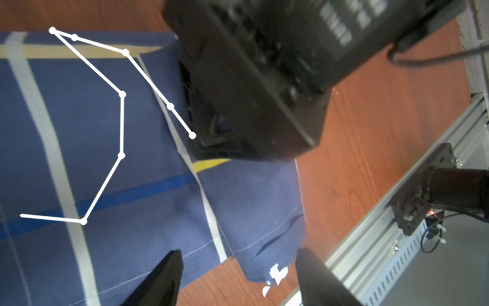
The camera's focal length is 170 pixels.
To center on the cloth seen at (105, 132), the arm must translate left.
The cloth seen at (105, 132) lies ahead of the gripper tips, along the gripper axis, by 2.6 inches.
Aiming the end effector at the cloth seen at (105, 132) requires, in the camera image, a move up.
